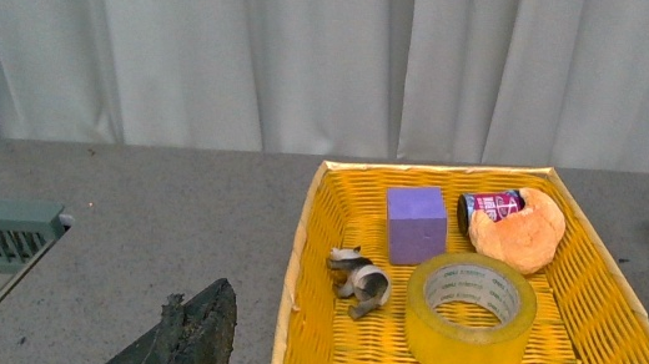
<question>How much do the fingers need to go left or right to get in line with the tape?</question>
<answer>Right 1.8 in.</answer>
<question>Range to the tape?</question>
<answer>15.2 in.</answer>
<question>vertical distance from gripper axis to the tape (gripper frame)?</question>
<answer>Down 8.9 in.</answer>
